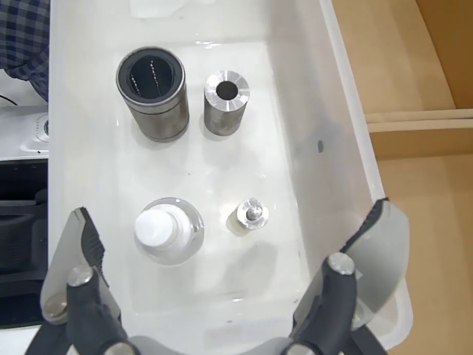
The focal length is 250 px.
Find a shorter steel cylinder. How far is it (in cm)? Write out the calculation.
Pixel: (226, 89)
Edge pixels: (226, 135), (227, 70)
Size in the image = sqrt((227 - 226)**2 + (135 - 70)**2) = 65 px
Physical size ~ 5.9 cm
Depth = focal length * physical size / size in the image = 250 * 5.9 / 65 = 22.7 cm
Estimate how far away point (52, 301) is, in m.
0.08
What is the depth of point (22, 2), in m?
0.35
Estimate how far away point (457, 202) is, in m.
0.25
